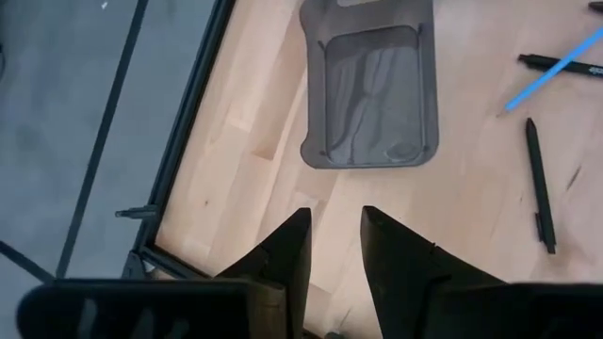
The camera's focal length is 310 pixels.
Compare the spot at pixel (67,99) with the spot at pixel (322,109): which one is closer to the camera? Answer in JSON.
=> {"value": "spot at pixel (322,109)"}
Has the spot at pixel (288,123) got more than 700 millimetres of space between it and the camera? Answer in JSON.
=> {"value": false}
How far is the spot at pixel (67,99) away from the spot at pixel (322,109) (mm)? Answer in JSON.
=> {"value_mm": 2119}
